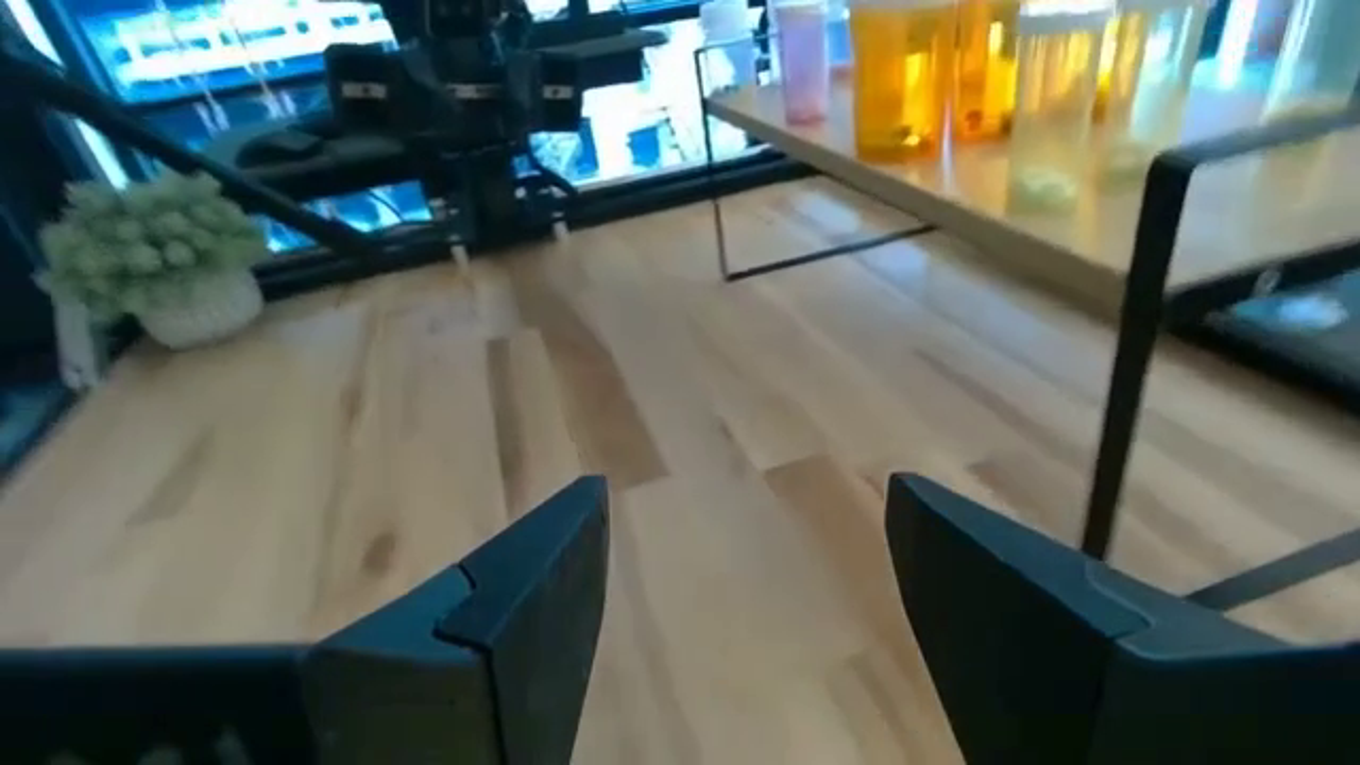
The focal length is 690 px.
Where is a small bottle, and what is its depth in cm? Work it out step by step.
Pixel: (904, 30)
Opposite edges: (853, 80), (950, 80)
Size in pixels = 950 − 853 = 97 px
Real size ≈ 4.1 cm
Distance from the camera = focal length × real size ÷ size in pixels = 690 × 4.1 ÷ 97 = 29.2 cm
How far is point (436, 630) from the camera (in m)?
0.060
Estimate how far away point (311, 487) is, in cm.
40.3
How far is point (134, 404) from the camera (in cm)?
52.6
